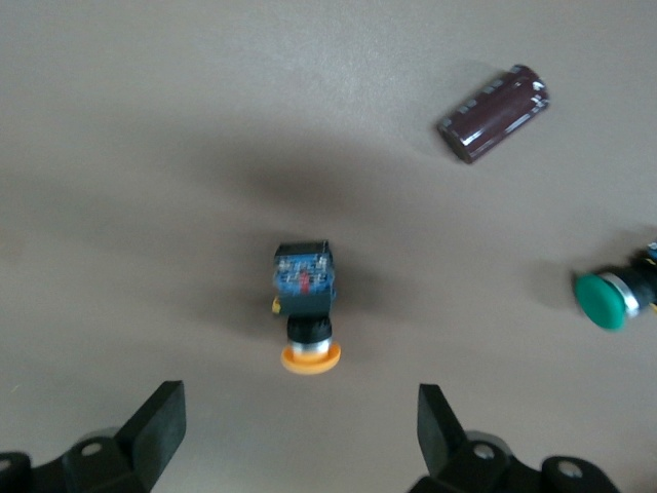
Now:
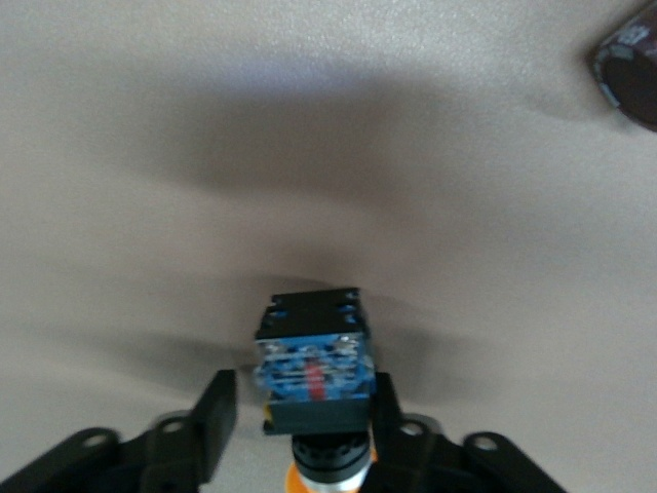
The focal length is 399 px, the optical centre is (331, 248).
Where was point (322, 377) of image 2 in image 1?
[308, 281]
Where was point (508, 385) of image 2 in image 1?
[411, 303]
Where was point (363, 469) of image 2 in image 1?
[326, 340]
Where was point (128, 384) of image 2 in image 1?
[186, 300]
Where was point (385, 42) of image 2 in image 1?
[344, 114]
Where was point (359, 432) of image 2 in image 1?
[326, 316]
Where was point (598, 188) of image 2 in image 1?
[449, 190]
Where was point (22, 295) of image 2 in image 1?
[131, 240]
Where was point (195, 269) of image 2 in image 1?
[237, 227]
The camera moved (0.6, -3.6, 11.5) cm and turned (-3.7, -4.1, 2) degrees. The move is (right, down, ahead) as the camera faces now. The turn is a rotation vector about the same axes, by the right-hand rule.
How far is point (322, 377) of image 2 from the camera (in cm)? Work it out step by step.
In image 1: (308, 281)
Lens distortion: small
With the camera's turn undone = (308, 281) rotated by (3.7, 4.1, -2) degrees = (337, 255)
Parallax in y = 255 − 377 = -122 px
Pixels from centre = 255 − 248 = 7 px
Depth = (focal length × move down − pixels from centre × move ahead) ÷ parallax = (399 × (-3.6) − 7 × 11.5) ÷ (-122) = (-1436.4 − 80.5) ÷ (-122) = -1516.9 ÷ (-122) = 12.4 cm
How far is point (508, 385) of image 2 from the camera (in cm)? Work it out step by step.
In image 1: (411, 303)
Lens distortion: small
With the camera's turn undone = (411, 303) rotated by (3.7, 4.1, -2) degrees = (442, 274)
Parallax in y = 274 − 385 = -111 px
Pixels from centre = 274 − 248 = 26 px
Depth = (focal length × move down − pixels from centre × move ahead) ÷ parallax = (399 × (-3.6) − 26 × 11.5) ÷ (-111) = (-1436.4 − 299) ÷ (-111) = -1735.4 ÷ (-111) = 15.6 cm
